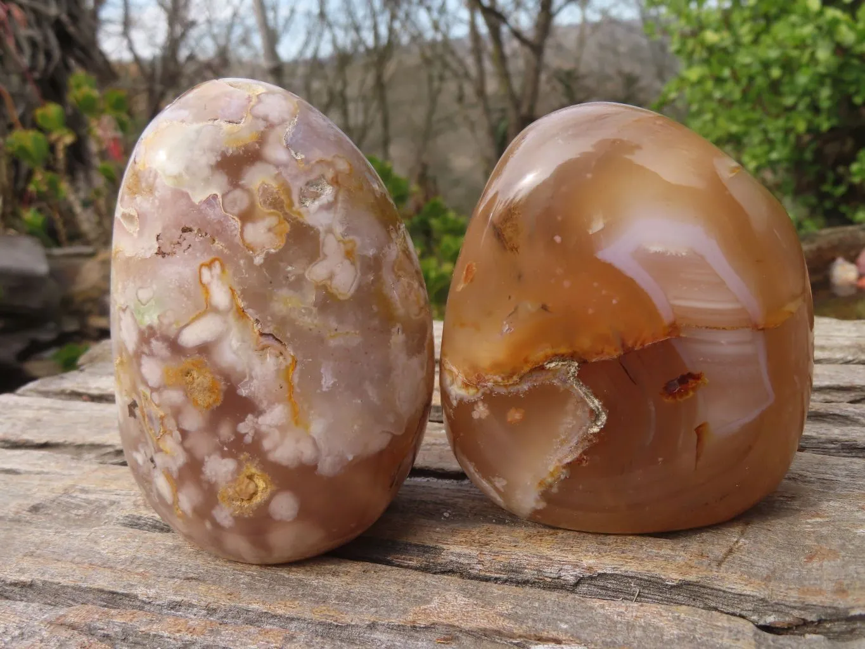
How far is the orange agate stone at (625, 328) away from the carnelian agate free form at (264, 328)? Answer: ~82 mm
How far is the spot at (677, 345) away from the spot at (141, 443)? Answer: ~128 mm
How far is the spot at (720, 490) away from the spot at (248, 516)? Answer: ~110 mm
What's the camera's distance to the orange agate stone at (625, 328)? Answer: ~250 mm
Say the depth of the spot at (677, 345). Answer: ~249 mm
